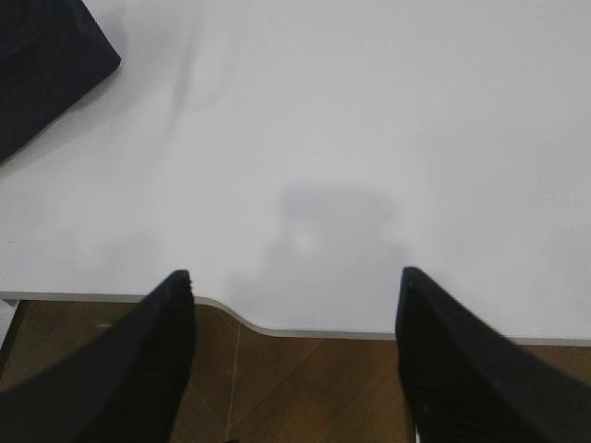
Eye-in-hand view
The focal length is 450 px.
the surface at <259, 413> z distance from camera ... 114.1 cm
viewer distance to the lunch bag at <46, 65> ... 42.4 cm
range to the surface at <248, 150> ... 44.2 cm
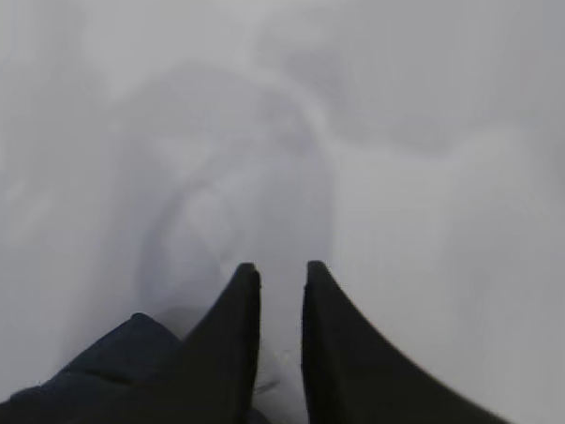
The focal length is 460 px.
the surface at <394, 53> z distance from camera ... 22.0 cm
viewer distance to the surface at <322, 120> ... 22.8 cm
range to the surface at <338, 160> ... 22.3 cm
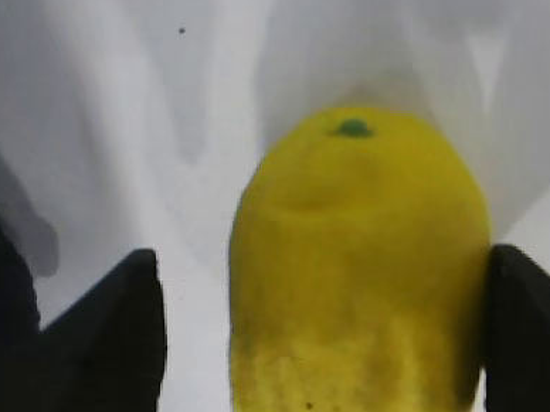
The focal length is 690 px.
the lemon at <357, 305> z distance from camera ... 10.8 cm
viewer distance to the surface at <545, 290> ... 10.1 cm
range to the surface at <306, 163> ... 11.6 cm
